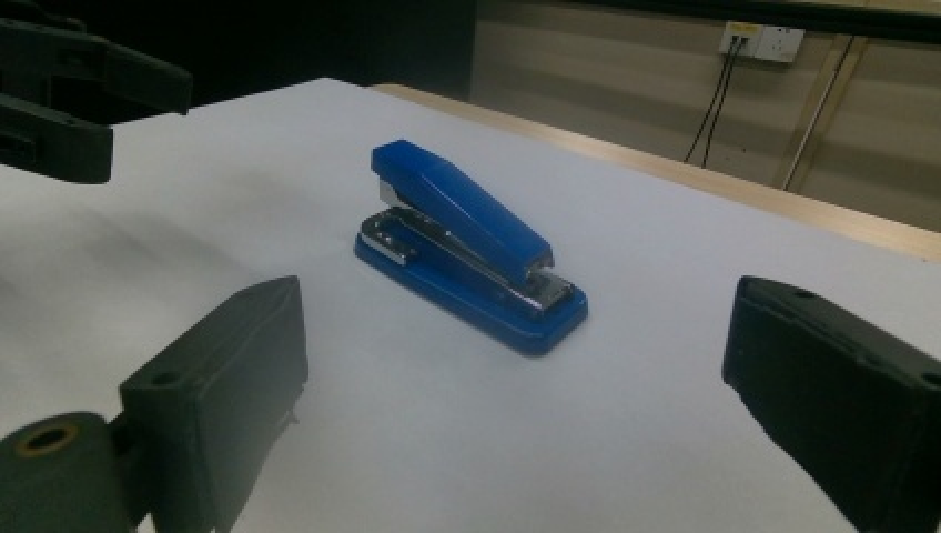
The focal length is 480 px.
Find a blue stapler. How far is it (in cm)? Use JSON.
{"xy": [449, 243], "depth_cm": 24.9}
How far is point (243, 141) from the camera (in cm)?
42.2
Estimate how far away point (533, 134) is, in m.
0.51
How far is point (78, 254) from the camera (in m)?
0.27
